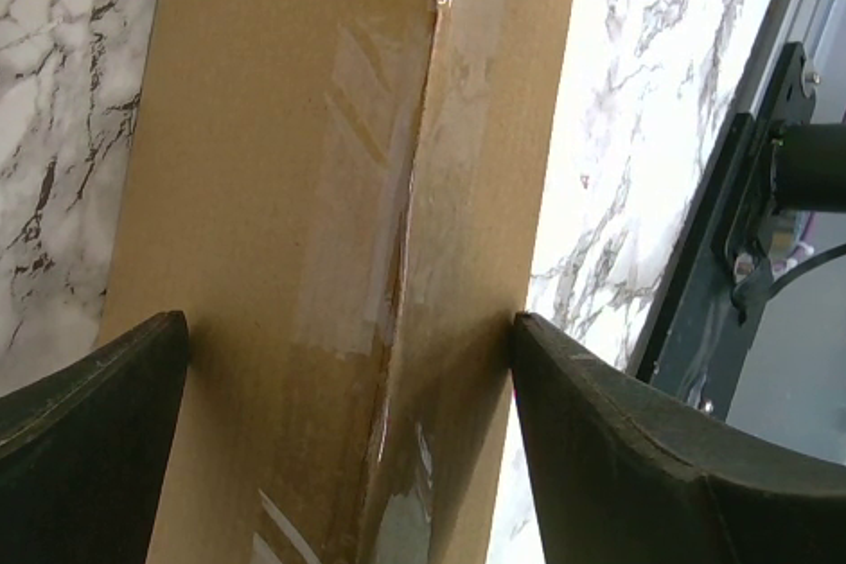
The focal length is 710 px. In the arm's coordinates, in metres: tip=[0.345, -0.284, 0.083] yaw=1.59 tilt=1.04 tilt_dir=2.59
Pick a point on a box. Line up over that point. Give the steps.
Box: at (331, 200)
Going straight down, the gripper lands at: (344, 328)
Gap right in the image ≈ -0.015 m
Gap up in the image ≈ 0.027 m
Image right, in the arm's axes = (cos(yaw), sin(yaw)) = (cos(1.59), sin(1.59)) = (-0.019, 1.000)
Image up, in the arm's axes = (-sin(yaw), cos(yaw)) = (-1.000, -0.019)
Move = gap right × image right + gap up × image up = -0.015 × (-0.019, 1.000) + 0.027 × (-1.000, -0.019) = (-0.027, -0.016) m
New position = tip + move = (0.345, -0.284) + (-0.027, -0.016) = (0.318, -0.300) m
Length of the move = √((-0.027)² + (-0.016)²) = 0.031 m
Lined up before moving (within 0.02 m)? 0.031 ≥ 0.02, so no
